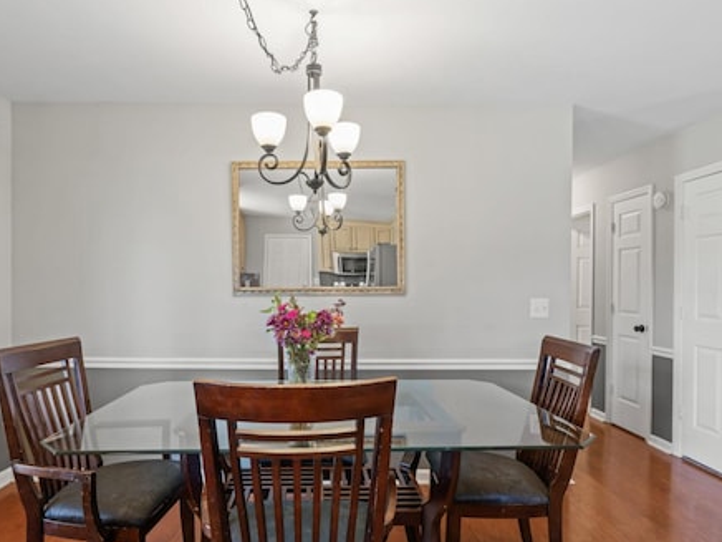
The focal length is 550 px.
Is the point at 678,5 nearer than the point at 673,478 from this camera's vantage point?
Yes

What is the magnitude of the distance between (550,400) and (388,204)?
156 centimetres

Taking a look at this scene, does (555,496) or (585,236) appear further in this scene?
(585,236)

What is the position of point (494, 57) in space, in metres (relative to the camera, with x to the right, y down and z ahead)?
(0.64, -1.03, 2.72)

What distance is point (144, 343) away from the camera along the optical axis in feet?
10.7

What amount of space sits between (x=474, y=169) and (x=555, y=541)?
213 cm

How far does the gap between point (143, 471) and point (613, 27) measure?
8.78 ft

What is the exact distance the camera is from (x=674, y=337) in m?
3.90

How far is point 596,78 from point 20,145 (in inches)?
131

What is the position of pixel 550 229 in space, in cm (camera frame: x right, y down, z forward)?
(115, -25, 340)

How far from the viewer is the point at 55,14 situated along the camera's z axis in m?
2.22

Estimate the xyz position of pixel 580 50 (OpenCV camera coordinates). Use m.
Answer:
(1.03, -1.03, 2.65)

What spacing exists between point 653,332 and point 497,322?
156cm

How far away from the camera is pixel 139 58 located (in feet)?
8.72

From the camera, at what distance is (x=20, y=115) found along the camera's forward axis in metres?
3.25

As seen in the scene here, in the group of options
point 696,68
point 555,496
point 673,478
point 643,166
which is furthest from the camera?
point 643,166

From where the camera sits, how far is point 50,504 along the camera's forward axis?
69.7 inches

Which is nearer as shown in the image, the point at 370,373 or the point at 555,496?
the point at 555,496

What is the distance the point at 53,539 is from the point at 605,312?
4.39 meters

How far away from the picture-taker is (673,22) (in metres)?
2.39

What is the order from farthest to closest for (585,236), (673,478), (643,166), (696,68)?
(585,236) > (643,166) > (673,478) > (696,68)

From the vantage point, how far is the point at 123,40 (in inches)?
97.3

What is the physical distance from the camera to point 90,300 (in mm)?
3251
